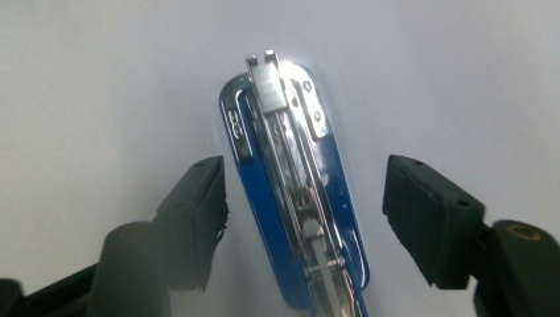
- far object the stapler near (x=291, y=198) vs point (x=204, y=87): point (x=204, y=87)
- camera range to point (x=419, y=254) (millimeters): 81
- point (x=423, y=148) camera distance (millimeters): 168
